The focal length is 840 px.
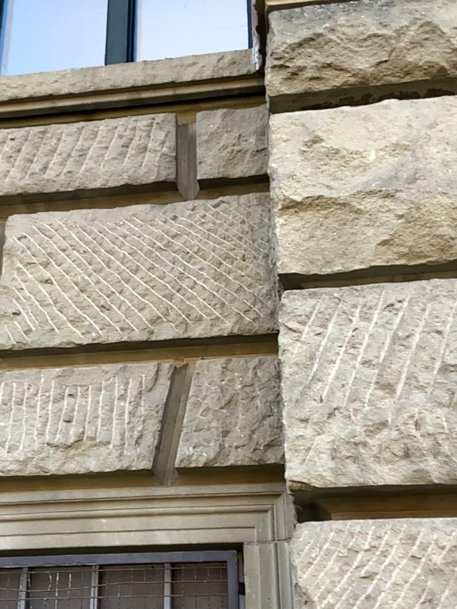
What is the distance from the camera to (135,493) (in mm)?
2132

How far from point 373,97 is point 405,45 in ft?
0.46

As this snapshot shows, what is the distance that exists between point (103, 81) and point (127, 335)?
2.92 ft

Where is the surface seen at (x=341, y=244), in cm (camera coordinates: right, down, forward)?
(26, -14, 194)

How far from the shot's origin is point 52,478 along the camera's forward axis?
2.14 m

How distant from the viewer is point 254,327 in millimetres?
2245

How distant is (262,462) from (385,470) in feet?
1.62

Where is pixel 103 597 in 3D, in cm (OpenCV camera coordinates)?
(-33, 77, 218)

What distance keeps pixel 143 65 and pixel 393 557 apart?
1756 millimetres

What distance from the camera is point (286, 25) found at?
222 cm

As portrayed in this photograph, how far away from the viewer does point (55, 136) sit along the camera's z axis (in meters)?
2.59

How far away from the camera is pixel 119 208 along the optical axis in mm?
2456

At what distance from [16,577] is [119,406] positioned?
1.73 ft

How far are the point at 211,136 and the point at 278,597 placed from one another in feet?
4.35

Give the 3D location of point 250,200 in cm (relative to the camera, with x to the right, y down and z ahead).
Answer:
(6, -30, 243)

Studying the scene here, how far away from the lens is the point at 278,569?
199 centimetres

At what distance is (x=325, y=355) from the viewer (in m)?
1.77

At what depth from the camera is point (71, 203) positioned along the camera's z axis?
2.48m
